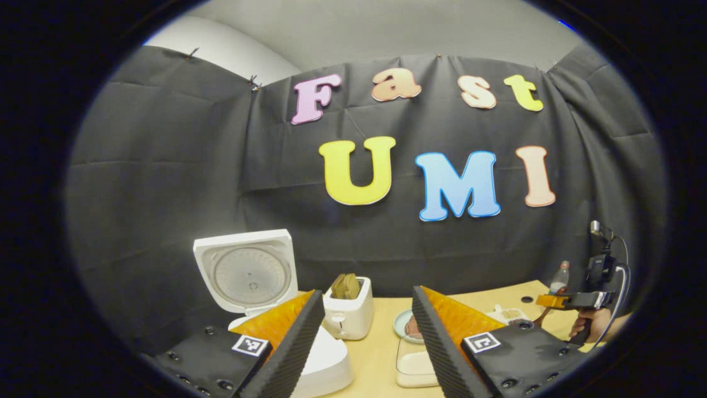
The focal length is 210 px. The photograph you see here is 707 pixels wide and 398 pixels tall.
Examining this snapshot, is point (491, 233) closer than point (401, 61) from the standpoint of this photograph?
Yes

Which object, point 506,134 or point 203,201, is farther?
point 203,201

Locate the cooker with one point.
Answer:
(261, 290)

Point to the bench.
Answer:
(372, 359)

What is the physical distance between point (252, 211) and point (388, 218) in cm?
74.6

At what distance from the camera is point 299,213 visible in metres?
0.965

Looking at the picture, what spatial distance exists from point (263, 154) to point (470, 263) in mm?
1219

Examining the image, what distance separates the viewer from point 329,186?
0.926 metres

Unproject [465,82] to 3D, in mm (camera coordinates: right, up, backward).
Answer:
(547, 671, -740)

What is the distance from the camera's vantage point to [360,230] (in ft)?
2.907

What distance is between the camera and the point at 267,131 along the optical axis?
1.052 metres

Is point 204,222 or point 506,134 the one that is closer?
point 506,134

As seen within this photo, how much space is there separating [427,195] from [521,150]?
51.5 cm

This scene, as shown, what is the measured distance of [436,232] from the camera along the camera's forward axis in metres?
0.786

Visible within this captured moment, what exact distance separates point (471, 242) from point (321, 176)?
0.756 m

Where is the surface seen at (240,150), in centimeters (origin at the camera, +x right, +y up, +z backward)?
(-67.8, 33.1, -104.5)

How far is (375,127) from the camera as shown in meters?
0.884

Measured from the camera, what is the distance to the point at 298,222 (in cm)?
96.7

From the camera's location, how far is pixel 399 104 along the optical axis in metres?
0.850
